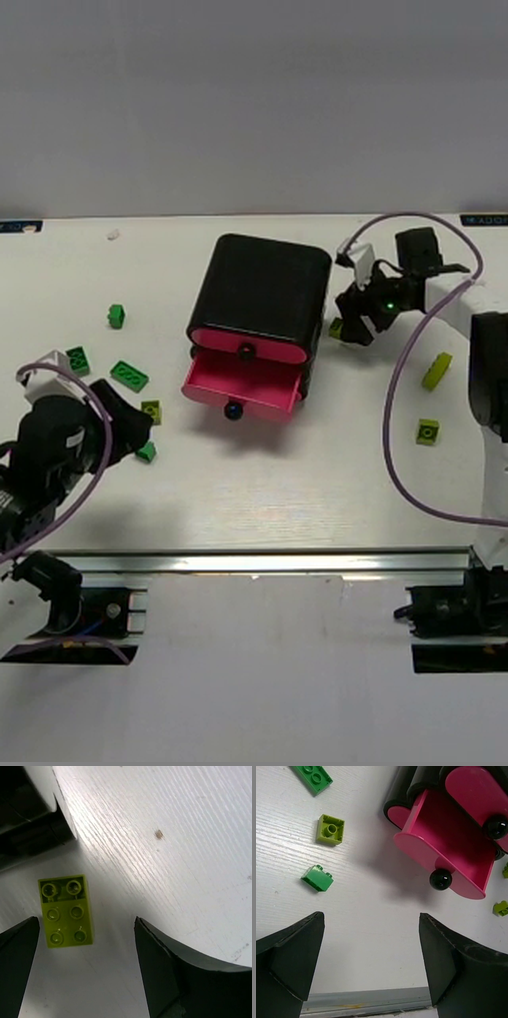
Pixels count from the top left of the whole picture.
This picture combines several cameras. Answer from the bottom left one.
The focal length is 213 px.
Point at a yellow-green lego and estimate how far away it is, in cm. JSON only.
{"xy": [67, 911], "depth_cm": 13.7}
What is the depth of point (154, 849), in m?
0.152
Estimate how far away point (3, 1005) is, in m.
0.095
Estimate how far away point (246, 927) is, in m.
0.156
